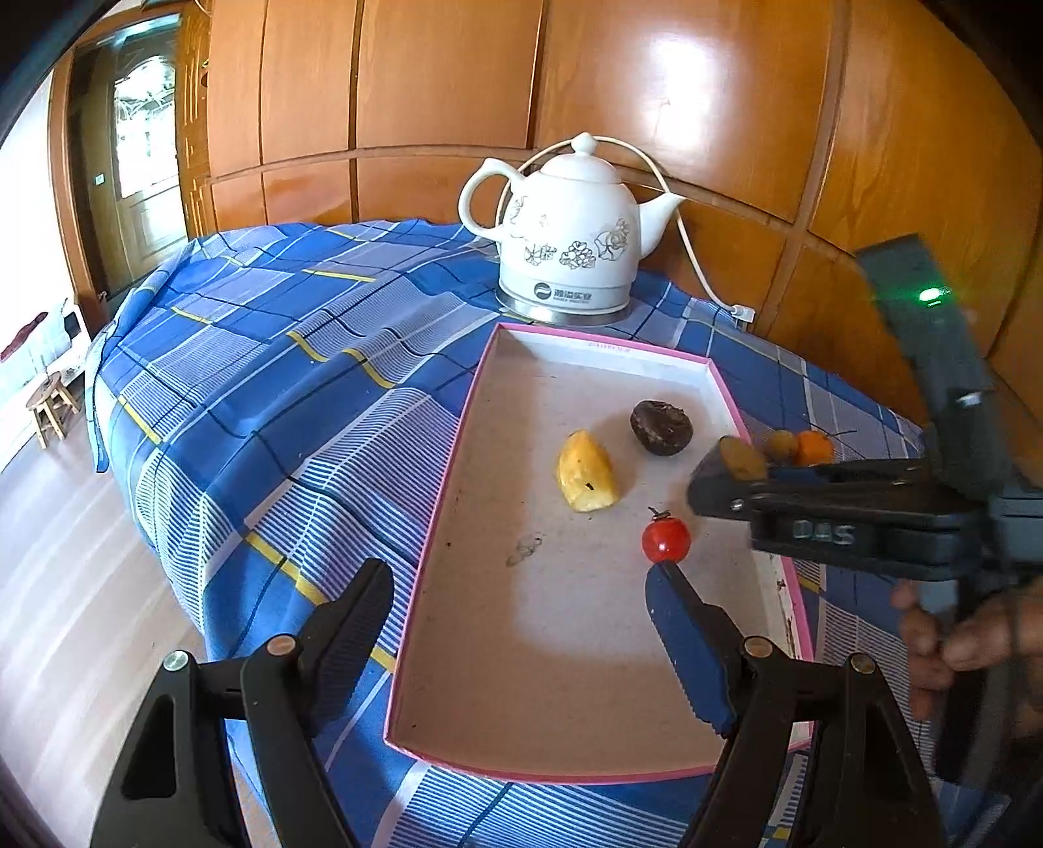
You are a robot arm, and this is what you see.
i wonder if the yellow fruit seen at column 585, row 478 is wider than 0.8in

Yes

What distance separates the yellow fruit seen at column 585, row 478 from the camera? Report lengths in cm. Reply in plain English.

In this image, the depth of the yellow fruit seen at column 585, row 478 is roughly 21.3cm.

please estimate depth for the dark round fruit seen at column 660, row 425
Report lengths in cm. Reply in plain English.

From the lens, the dark round fruit seen at column 660, row 425 is about 25.0cm away.

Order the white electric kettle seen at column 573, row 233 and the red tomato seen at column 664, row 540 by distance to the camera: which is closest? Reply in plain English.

Between the red tomato seen at column 664, row 540 and the white electric kettle seen at column 573, row 233, the nearer to the camera turns out to be the red tomato.

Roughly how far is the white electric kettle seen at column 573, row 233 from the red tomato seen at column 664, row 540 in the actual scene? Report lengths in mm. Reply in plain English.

The distance from the white electric kettle seen at column 573, row 233 to the red tomato seen at column 664, row 540 is 283mm.

